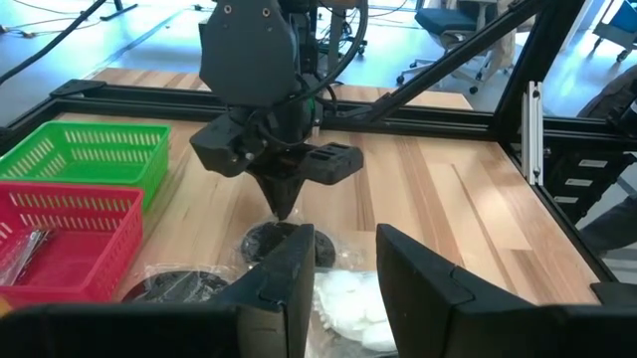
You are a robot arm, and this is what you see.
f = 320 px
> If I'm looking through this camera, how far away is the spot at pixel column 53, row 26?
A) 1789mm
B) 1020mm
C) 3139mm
C)
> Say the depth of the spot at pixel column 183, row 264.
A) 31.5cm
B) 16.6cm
A)
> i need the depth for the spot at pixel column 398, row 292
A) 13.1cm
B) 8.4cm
B)
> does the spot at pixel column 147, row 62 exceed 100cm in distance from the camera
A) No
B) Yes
B)
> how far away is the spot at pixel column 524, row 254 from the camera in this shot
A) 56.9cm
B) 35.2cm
B)
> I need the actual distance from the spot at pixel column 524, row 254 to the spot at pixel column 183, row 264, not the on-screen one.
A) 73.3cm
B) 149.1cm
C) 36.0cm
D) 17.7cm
C)
